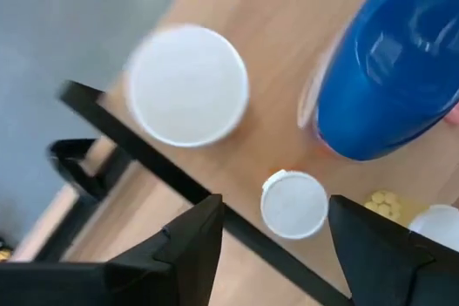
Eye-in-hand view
Horizontal move in the image needed to bring the white lid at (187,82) to the bottle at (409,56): right.
best vertical move in the frame to get away from the bottle: down
